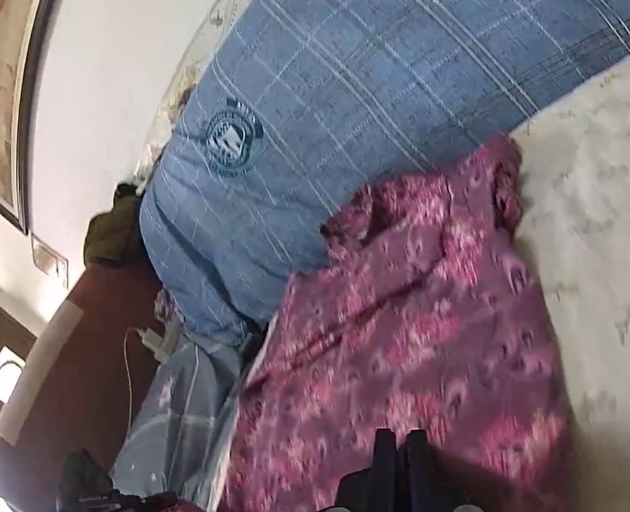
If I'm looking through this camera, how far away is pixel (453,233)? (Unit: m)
Seen from the camera, pixel (453,233) lies at a depth of 0.306 meters.
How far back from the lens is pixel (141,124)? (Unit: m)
The estimated depth of pixel (141,124) from the camera is 0.975 meters.
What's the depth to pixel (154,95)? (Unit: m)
Pixel (154,95) sits 0.910 meters from the camera.
